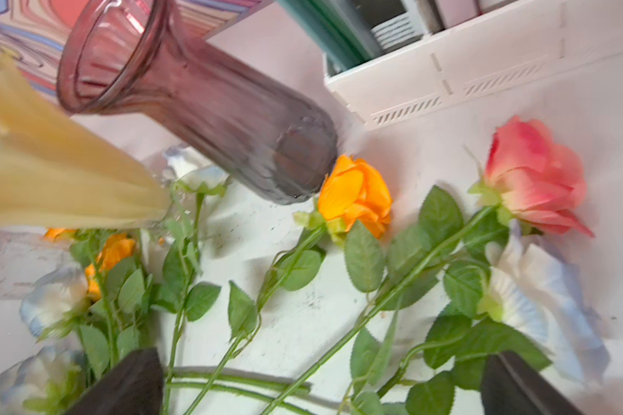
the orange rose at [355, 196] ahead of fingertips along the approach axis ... 7.7 in.
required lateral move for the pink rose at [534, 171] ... Right.
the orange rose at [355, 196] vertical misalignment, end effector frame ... 2.7 in down.
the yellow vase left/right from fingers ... 9.4 in left.
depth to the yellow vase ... 10.7 in.
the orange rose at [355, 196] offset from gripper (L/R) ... 0.8 in right.
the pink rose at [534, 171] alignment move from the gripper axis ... 5.1 in right, 0.8 in down.
